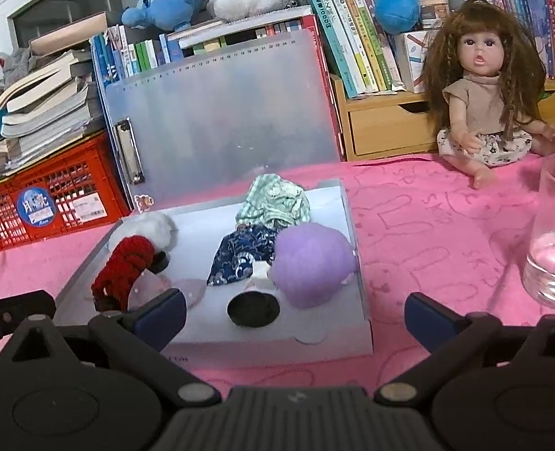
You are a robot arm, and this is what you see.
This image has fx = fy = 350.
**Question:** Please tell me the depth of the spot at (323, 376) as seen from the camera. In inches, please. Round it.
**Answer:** Close to 8 in.

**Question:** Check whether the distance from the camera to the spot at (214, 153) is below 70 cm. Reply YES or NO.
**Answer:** YES

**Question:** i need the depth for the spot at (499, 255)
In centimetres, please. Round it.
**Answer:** Roughly 26 cm from the viewpoint.

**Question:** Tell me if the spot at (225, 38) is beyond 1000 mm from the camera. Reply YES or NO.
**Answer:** NO

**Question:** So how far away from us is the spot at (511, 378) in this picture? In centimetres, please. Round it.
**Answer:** The spot at (511, 378) sits about 5 cm away.

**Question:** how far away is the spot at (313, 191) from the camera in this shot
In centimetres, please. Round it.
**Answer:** Close to 40 cm.

